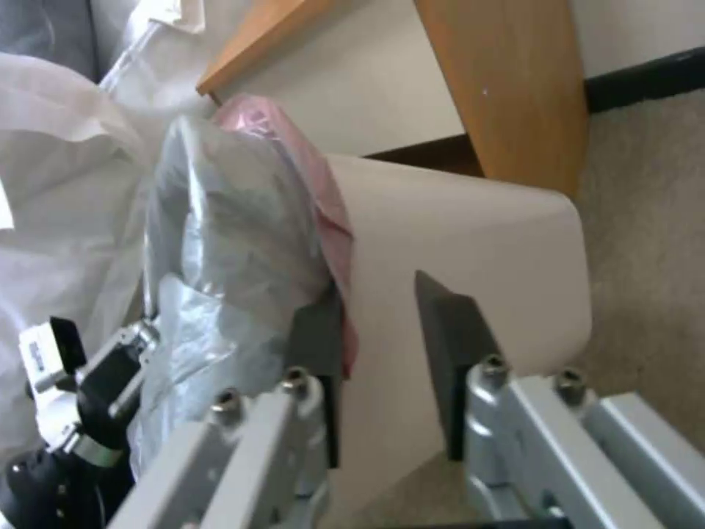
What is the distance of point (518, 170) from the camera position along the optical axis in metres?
0.435

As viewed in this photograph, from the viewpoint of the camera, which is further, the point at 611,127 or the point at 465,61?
the point at 611,127

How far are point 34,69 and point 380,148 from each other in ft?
1.305

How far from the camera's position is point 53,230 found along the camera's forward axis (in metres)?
0.442

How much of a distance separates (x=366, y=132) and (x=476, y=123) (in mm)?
134

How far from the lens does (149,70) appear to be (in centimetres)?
56.5

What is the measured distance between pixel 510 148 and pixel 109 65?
707 mm

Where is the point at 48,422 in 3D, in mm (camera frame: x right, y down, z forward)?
(-231, 90, 267)

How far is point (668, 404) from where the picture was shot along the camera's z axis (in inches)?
15.40

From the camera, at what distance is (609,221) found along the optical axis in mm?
521

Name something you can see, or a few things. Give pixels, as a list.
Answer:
- cream plastic trash can (470,243)

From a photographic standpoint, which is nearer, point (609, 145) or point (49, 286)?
point (49, 286)

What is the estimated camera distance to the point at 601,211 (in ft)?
1.755

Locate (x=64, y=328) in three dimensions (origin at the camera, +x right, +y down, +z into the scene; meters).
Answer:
(-0.240, 0.041, 0.293)

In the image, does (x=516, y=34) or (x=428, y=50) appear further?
(x=516, y=34)

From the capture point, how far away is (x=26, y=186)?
0.410 meters

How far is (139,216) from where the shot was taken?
0.495m

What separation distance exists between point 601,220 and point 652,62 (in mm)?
208
